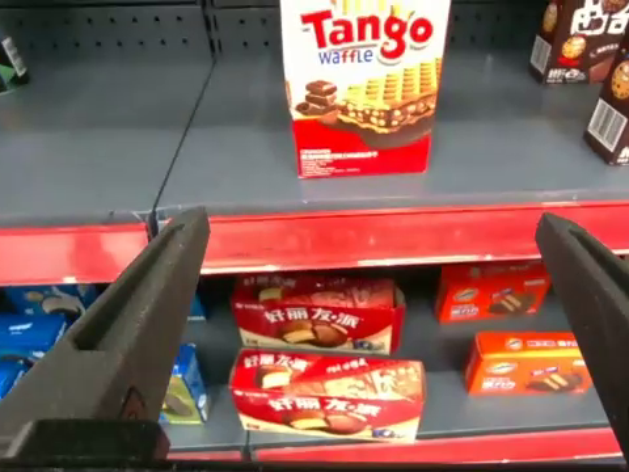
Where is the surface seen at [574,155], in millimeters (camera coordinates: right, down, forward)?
(209, -65, 332)

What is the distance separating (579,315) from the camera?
98mm

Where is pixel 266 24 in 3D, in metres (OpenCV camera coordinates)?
(-0.052, -0.232, 0.477)

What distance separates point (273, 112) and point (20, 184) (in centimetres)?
20.3

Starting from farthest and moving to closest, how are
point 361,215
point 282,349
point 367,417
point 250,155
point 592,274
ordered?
1. point 282,349
2. point 367,417
3. point 250,155
4. point 361,215
5. point 592,274

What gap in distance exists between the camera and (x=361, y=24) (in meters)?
0.243

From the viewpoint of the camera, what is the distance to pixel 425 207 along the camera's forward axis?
295 millimetres

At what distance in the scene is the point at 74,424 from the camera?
67 mm

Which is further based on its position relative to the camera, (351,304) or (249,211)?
(351,304)

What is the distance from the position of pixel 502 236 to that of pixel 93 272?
287mm

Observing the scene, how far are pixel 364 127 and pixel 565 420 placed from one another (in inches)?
20.23

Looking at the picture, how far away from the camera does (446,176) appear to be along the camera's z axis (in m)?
0.315

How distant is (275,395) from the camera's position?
508 millimetres

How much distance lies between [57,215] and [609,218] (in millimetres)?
386

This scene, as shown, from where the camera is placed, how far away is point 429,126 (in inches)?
11.43

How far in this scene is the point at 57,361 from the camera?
0.078 metres

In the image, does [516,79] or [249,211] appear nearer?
[249,211]

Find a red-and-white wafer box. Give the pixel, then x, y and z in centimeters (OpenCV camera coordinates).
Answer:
(361, 85), at (2.9, -9.4, 26.9)
